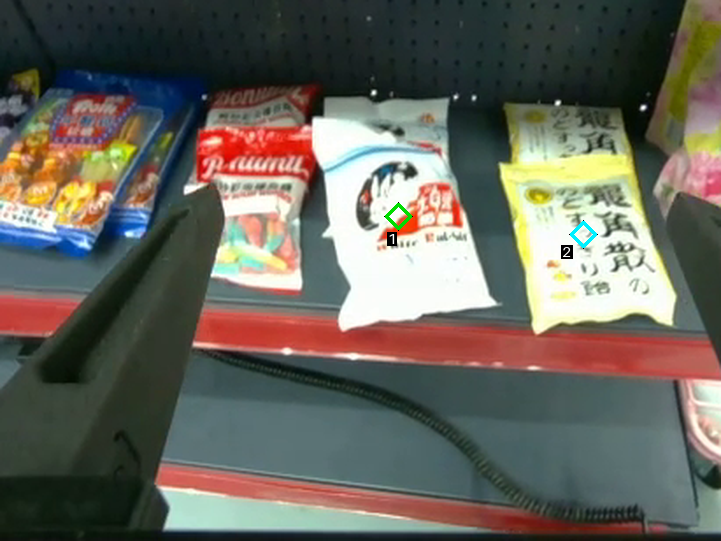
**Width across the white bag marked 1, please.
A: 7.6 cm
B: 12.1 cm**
B

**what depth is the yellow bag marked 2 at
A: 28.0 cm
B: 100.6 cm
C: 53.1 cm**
C

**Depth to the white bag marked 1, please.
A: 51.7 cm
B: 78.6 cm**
A

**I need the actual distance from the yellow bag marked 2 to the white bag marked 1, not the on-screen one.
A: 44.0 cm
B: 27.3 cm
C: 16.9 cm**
C

